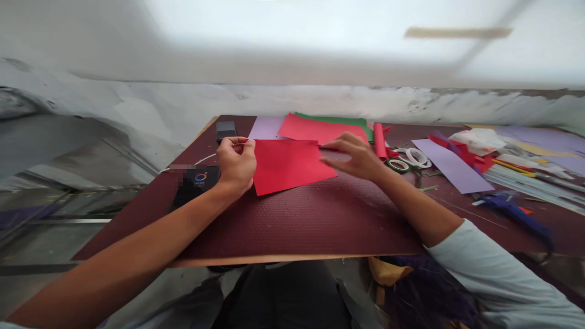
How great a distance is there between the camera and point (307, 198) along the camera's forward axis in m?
0.305

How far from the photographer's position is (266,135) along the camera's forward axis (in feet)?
1.592

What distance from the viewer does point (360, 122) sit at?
58.1 centimetres

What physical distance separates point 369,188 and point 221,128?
460mm

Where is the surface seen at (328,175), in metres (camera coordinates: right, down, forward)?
(0.098, 0.037, 0.356)

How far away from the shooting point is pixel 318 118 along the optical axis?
565 mm

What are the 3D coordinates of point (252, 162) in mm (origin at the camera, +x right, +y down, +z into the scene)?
(-64, -5, 242)

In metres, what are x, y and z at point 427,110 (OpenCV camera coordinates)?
(0.648, -0.336, 0.664)

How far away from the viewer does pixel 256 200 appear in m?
0.295

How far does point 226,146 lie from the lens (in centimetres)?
24.6

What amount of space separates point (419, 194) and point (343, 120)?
446 millimetres

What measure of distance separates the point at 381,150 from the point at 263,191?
38.2 cm

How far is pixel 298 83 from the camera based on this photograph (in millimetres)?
517

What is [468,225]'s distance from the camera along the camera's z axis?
213mm

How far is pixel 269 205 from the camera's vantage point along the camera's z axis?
28.6cm

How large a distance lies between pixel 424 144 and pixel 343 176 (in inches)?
15.33
